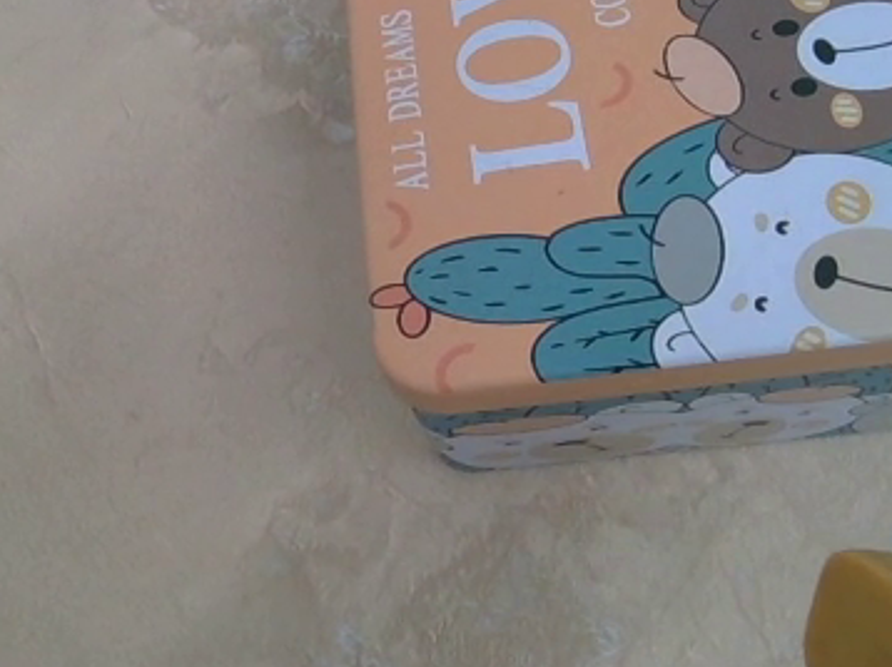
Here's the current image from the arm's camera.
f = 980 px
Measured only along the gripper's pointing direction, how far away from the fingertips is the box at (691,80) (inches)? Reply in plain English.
Still 5.3 in.
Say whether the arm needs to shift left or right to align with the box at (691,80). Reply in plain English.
For the box at (691,80), it's right.
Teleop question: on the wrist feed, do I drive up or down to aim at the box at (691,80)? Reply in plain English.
Up, as the camera sees it.
